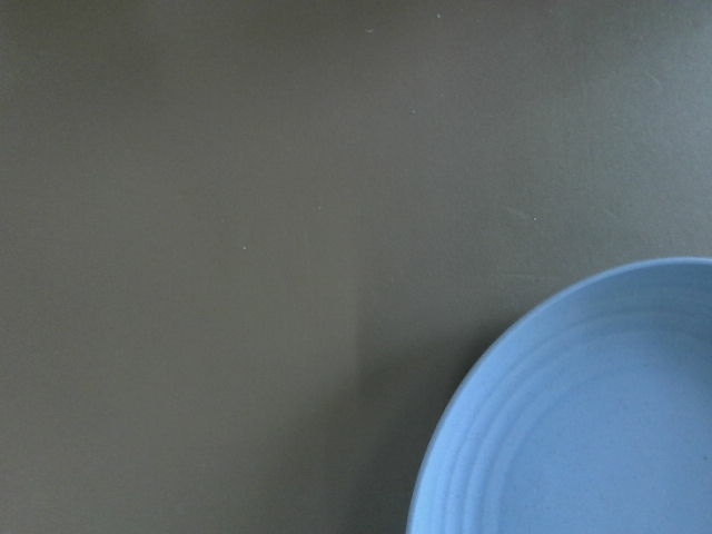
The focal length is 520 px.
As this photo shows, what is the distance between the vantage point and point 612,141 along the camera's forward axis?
0.230 m

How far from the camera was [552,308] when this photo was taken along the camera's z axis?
0.204 meters

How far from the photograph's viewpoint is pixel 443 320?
0.718ft

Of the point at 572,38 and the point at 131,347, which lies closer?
the point at 131,347

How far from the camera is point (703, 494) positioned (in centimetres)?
22.2

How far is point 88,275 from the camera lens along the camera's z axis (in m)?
0.206

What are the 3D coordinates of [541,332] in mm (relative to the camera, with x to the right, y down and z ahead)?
(74, 25, 208)

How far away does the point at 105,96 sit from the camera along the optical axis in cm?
21.0

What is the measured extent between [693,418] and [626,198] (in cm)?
10.0

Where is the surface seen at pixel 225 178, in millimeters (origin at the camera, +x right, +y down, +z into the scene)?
(-54, -38, 213)

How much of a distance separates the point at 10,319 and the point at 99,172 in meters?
0.067

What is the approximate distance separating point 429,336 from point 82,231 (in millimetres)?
147

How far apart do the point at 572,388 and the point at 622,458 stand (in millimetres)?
38

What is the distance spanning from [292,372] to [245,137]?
9.9cm

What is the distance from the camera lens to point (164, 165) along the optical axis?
21.1cm

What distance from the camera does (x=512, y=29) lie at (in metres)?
0.229

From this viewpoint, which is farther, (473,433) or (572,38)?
(572,38)

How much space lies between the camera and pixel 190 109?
0.213m

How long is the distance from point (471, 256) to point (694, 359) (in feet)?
0.352

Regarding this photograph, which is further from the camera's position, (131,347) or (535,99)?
(535,99)

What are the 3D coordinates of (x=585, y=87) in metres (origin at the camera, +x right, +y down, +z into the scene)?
(0.102, -0.082, 0.230)
